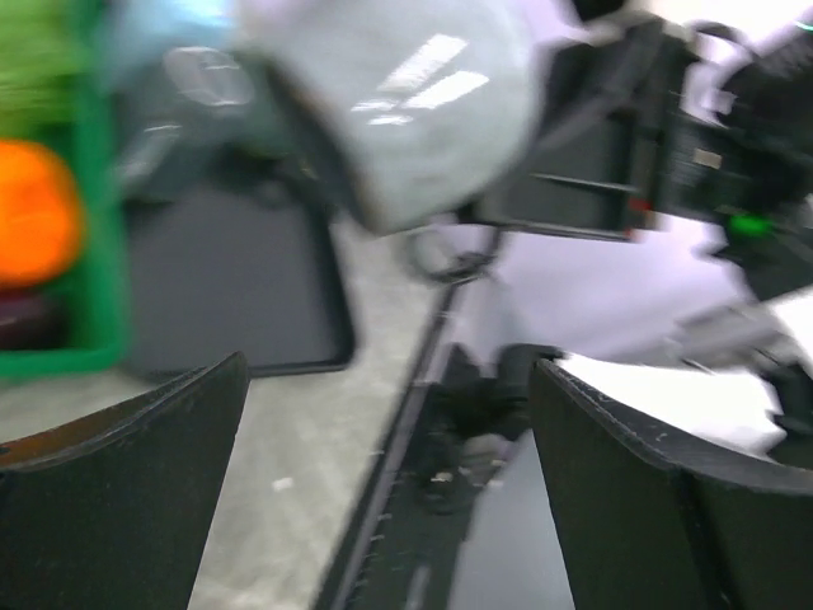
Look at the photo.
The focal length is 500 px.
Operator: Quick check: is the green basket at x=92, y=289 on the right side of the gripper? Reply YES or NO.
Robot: NO
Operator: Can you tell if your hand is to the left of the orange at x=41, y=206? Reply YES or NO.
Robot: NO
